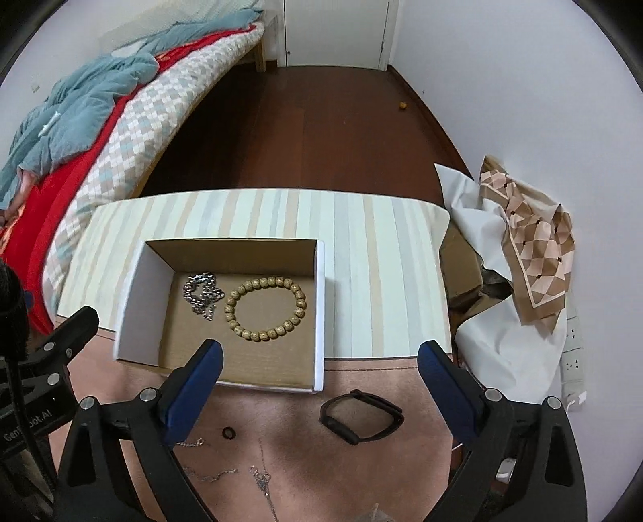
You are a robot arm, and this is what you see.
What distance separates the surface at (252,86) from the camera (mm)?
1369 millimetres.
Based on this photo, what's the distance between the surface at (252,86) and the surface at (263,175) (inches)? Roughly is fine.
42 inches.
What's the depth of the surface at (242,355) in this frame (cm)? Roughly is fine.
23 centimetres.
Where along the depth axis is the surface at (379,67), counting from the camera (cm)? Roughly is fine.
157 centimetres.
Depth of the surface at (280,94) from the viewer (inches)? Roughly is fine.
51 inches.
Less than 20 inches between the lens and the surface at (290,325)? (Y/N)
Y.
